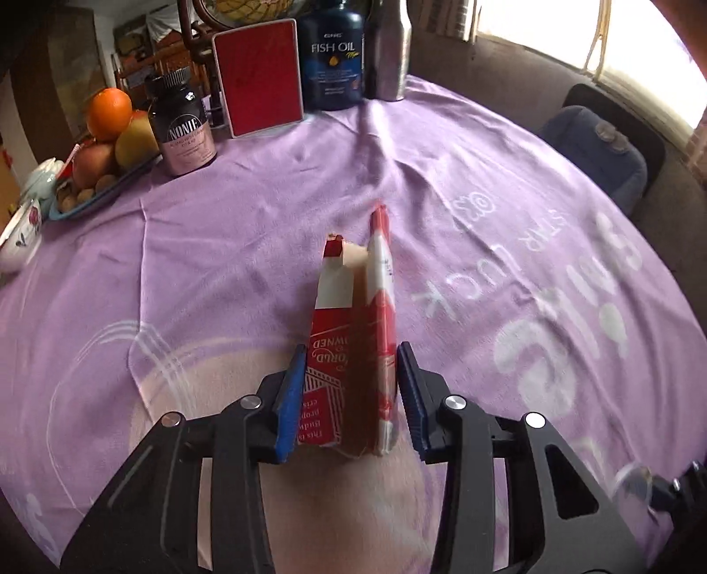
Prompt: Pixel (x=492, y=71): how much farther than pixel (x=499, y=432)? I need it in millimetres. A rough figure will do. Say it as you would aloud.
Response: seven hundred twenty millimetres

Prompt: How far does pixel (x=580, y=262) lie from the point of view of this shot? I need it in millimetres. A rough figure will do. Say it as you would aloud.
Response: one hundred sixty-nine millimetres

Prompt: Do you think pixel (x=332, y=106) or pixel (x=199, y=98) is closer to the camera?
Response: pixel (x=199, y=98)

